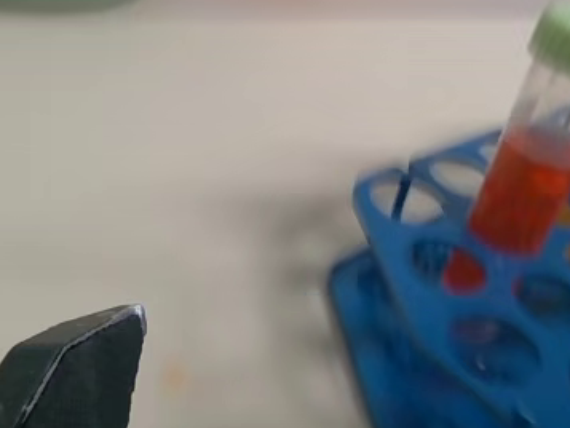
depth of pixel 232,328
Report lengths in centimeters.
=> I'd say 21.9 centimeters.
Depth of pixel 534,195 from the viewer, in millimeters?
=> I'd say 200 millimeters.
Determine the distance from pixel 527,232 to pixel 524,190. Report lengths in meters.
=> Around 0.016 meters, point to point.
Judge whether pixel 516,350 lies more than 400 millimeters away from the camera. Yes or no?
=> No.
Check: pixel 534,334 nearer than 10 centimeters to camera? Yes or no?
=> No.
